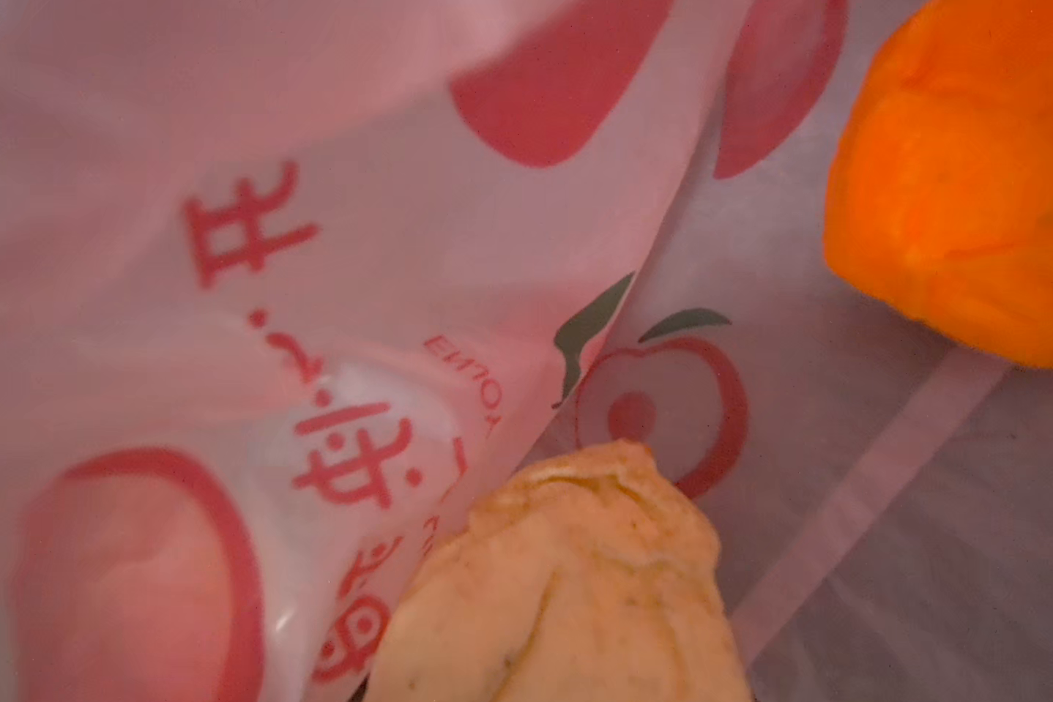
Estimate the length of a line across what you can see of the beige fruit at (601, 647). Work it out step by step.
True size ≈ 5.1 cm
Edge pixels: (380, 647), (734, 647)
Apparent size = 734 - 380 = 354 px
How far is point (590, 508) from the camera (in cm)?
8.1
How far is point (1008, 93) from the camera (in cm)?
6.8
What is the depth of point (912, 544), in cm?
10.4
